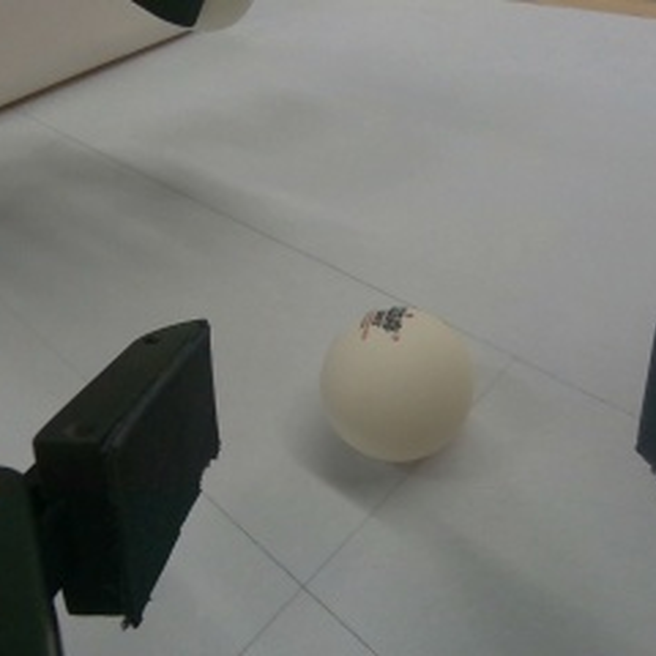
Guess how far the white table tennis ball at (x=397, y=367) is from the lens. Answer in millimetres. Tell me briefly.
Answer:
Looking through the camera, the white table tennis ball at (x=397, y=367) is about 139 mm away.
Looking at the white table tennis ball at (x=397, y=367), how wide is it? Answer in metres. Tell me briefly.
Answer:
Edge to edge, the white table tennis ball at (x=397, y=367) spans 0.037 m.
